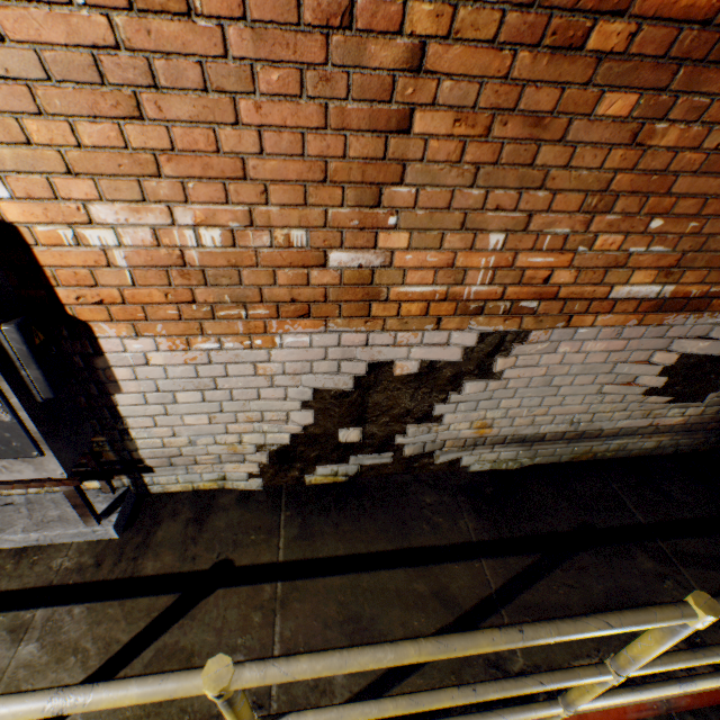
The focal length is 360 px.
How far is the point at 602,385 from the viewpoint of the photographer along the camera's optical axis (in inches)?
97.0

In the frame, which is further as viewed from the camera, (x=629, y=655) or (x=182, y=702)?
(x=182, y=702)

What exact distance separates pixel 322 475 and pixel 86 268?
1.86 m

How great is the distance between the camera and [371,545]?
90.8 inches

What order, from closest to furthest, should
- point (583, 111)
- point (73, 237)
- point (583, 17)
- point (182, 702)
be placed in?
point (583, 17) → point (583, 111) → point (73, 237) → point (182, 702)

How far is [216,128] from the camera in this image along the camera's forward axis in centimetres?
128

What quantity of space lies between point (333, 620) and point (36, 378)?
1897mm

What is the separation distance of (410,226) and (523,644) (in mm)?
1504

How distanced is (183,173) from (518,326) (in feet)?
5.86

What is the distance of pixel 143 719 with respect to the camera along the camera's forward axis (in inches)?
63.5

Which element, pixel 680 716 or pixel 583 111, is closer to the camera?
pixel 583 111

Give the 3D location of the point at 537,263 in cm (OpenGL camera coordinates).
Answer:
(90, 49, -183)

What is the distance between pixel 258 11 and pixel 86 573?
280cm

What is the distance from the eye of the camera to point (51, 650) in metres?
1.79

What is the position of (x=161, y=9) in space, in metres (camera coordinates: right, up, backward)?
(-0.57, 1.00, -1.03)

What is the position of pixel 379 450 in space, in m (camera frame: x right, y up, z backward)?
(0.14, -0.64, -2.56)

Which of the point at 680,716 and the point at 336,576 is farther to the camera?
the point at 680,716

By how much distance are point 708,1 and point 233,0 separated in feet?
4.81

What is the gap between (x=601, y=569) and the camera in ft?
7.39

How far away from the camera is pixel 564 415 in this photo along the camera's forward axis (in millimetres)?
2604

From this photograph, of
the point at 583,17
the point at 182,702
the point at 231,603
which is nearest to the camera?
the point at 583,17

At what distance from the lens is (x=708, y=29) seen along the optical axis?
1.20 metres

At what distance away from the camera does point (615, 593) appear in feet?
7.03
